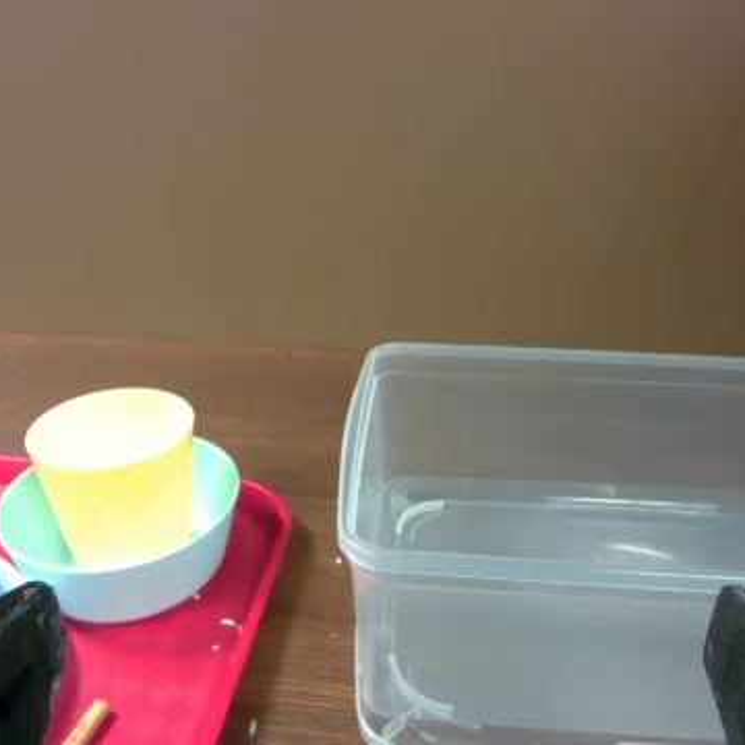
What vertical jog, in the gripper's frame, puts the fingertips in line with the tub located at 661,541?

Down 7.0 in

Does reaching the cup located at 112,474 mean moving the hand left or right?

Left

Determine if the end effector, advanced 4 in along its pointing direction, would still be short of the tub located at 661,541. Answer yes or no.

Yes

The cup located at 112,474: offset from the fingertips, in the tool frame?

Left 4.7 in, down 3.6 in and forward 6.9 in

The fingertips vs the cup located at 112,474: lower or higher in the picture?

Lower

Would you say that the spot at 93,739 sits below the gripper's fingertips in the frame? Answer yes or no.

Yes

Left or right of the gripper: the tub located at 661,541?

Right

